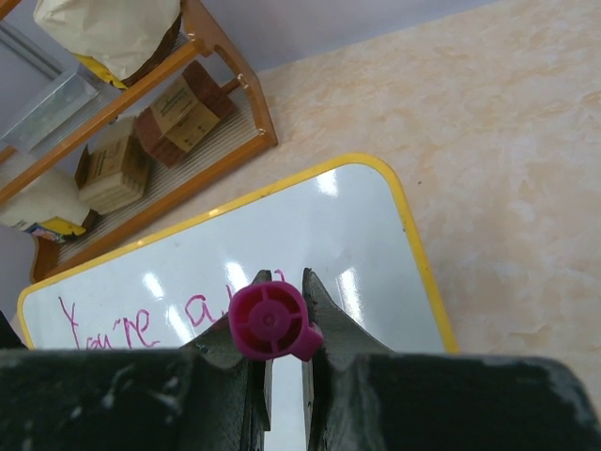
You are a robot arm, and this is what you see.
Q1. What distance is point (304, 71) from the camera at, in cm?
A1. 56.7 cm

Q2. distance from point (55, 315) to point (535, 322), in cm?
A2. 38.5 cm

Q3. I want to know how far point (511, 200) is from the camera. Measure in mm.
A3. 326 mm

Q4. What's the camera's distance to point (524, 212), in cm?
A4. 31.5 cm

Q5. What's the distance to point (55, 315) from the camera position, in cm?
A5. 30.6 cm

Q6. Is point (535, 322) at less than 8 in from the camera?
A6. No

